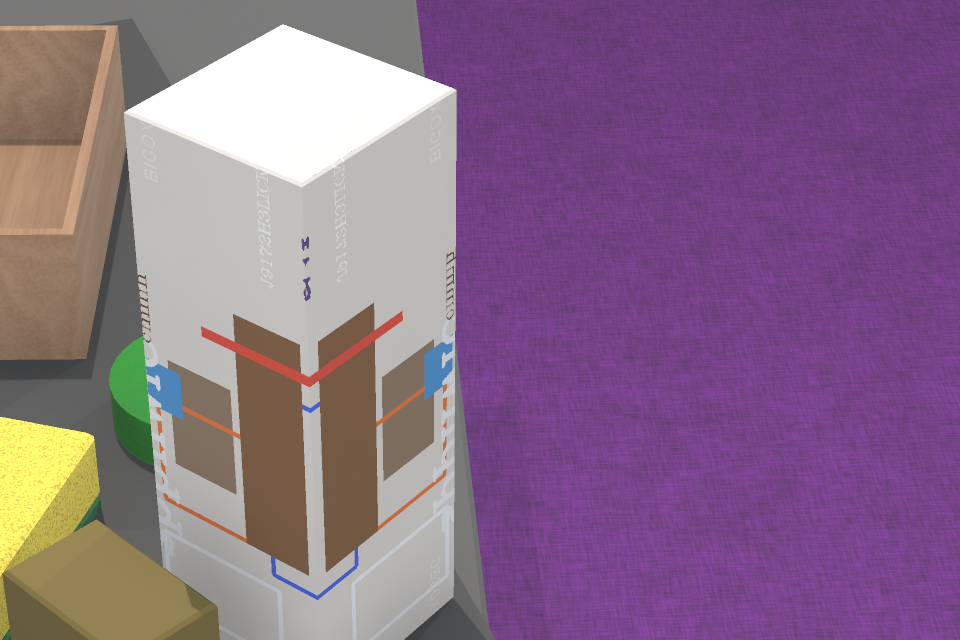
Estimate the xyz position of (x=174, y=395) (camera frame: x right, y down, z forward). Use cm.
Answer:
(-9.3, 2.3, 70.9)

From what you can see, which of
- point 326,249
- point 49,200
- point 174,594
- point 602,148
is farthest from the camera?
point 602,148

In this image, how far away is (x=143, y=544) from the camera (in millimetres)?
806

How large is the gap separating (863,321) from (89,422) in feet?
5.825

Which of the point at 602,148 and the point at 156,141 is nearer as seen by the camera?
the point at 156,141

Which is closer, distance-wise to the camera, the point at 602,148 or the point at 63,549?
the point at 63,549

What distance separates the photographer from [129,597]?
0.698 m

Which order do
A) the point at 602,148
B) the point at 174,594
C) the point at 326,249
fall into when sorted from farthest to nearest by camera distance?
the point at 602,148
the point at 174,594
the point at 326,249

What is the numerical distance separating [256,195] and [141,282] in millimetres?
69

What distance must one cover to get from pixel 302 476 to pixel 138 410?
166 millimetres

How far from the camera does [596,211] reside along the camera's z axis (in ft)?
8.952

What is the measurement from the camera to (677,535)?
7.355ft

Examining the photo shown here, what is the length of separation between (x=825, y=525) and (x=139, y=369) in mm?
1483

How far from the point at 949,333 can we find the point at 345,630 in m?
1.881

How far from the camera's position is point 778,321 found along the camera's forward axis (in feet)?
8.348

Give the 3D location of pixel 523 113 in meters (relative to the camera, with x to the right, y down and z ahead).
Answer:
(0.055, -0.259, 2.919)

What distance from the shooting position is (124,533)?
2.661 feet

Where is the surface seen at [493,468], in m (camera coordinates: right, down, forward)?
(0.014, 0.148, 2.325)

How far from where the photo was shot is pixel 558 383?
244.5 cm

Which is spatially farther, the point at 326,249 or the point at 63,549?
the point at 63,549

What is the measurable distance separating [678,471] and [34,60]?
1.399 meters

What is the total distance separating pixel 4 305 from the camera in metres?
0.882

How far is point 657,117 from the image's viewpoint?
2.915 meters
